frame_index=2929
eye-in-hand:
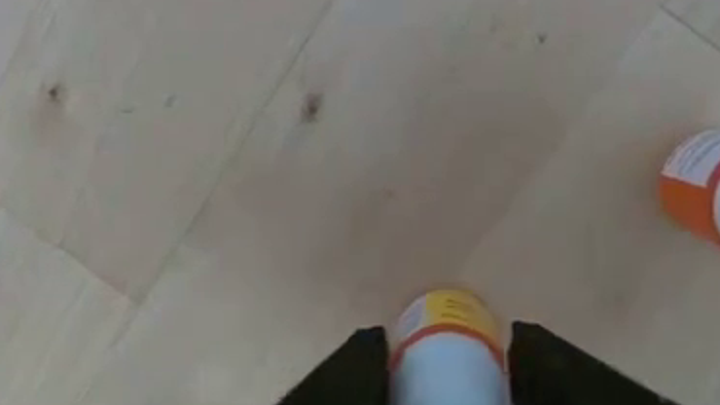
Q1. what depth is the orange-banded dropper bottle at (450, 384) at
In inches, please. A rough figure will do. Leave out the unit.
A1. 3

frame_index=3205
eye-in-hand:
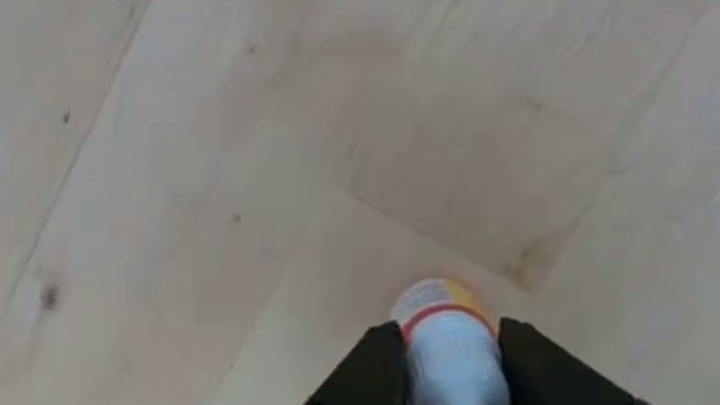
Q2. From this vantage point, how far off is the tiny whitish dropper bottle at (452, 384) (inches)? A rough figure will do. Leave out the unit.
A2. 3

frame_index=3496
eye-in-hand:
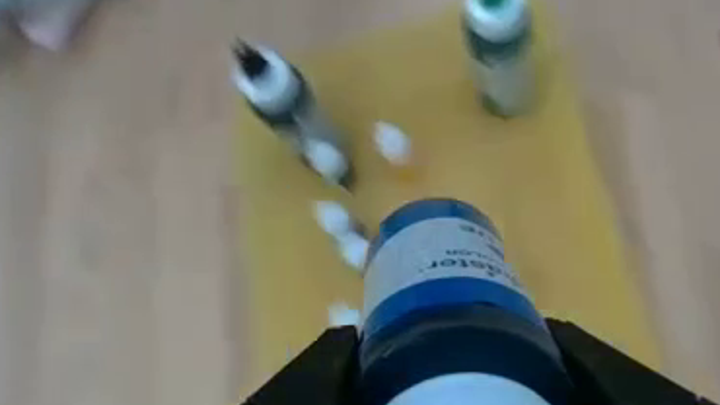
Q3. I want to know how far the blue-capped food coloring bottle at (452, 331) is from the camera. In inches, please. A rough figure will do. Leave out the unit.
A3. 3

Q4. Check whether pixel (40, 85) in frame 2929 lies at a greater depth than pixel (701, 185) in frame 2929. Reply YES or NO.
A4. YES

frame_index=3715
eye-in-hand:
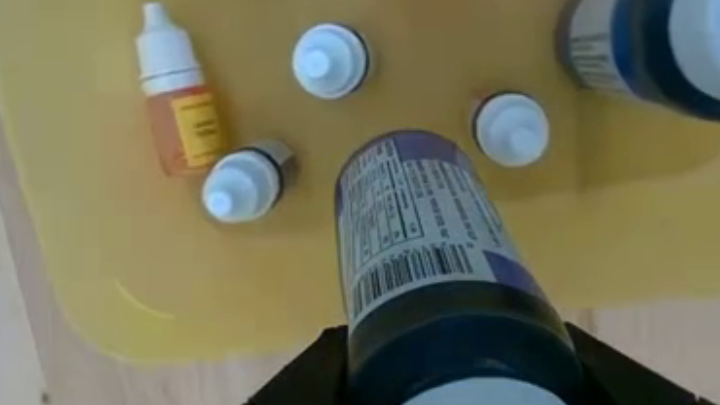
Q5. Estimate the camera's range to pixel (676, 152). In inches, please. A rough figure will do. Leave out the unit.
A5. 7

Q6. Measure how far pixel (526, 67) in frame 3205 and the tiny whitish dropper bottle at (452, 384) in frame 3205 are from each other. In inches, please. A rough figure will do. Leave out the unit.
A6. 3

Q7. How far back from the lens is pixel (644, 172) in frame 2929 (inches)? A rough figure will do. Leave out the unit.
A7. 4

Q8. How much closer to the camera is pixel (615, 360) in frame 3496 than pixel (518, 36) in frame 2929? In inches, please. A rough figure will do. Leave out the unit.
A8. 1

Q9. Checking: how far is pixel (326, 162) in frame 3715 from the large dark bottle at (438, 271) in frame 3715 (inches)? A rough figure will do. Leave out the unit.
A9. 4

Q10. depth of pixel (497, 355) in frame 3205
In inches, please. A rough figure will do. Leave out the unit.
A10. 4

